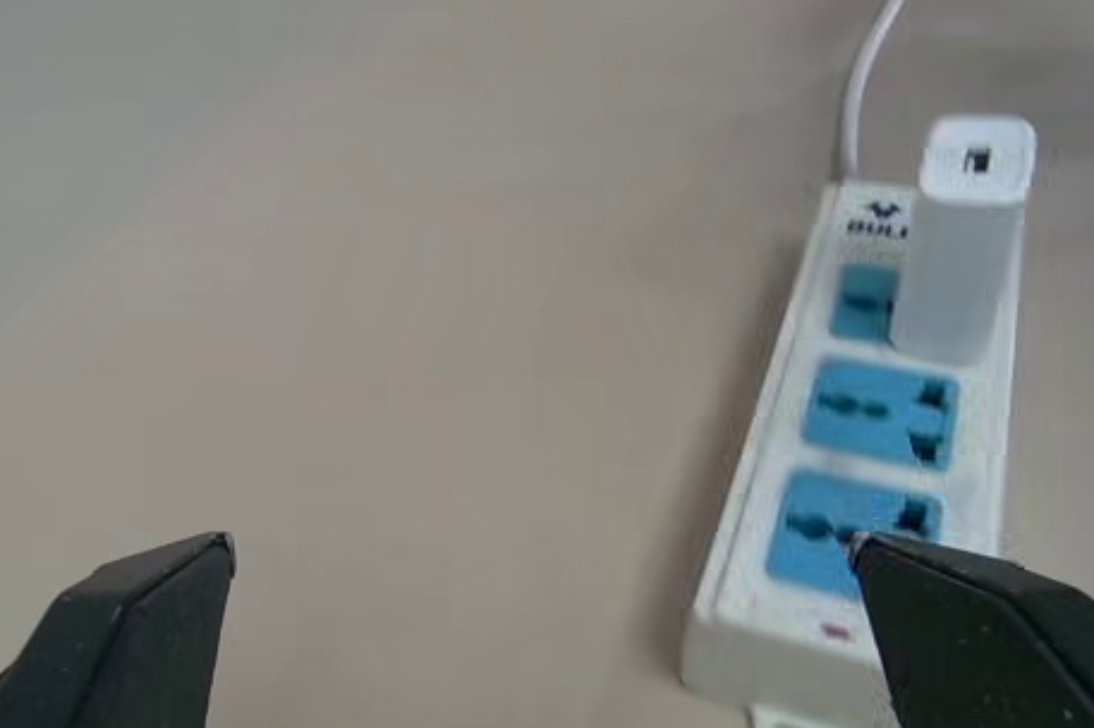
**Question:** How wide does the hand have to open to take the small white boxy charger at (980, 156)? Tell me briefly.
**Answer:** 24 mm or so.

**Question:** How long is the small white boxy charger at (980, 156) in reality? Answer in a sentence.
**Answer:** It's 59 mm long.

